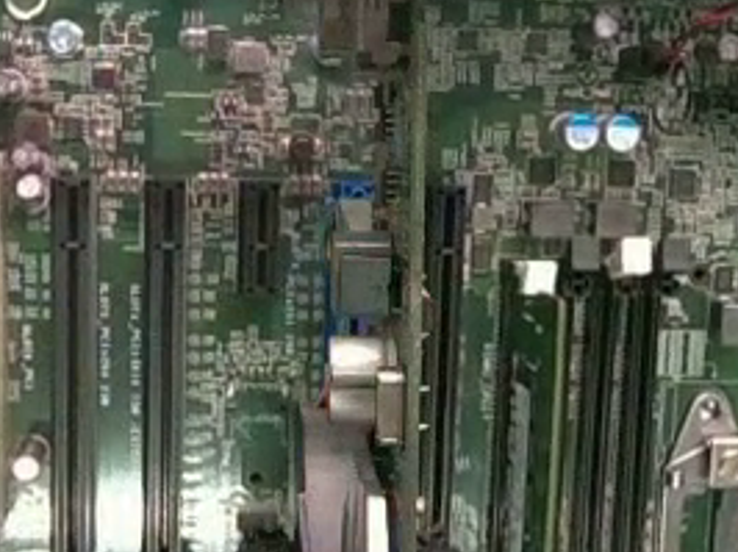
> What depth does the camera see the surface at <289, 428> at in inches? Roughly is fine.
about 10 inches
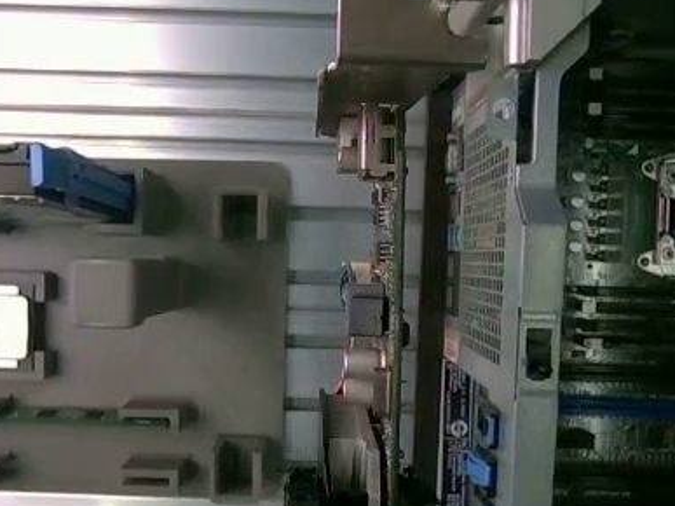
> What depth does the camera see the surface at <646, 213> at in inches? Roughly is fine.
about 16 inches
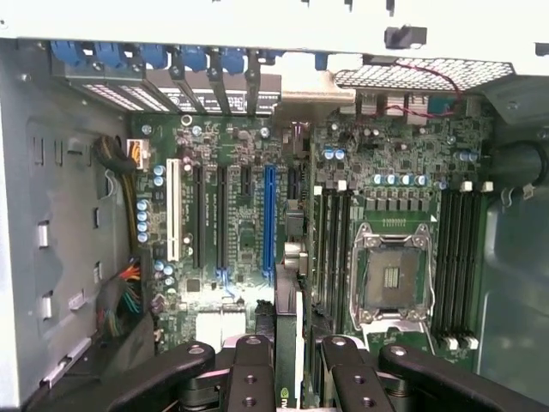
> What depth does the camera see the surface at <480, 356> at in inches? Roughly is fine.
about 13 inches
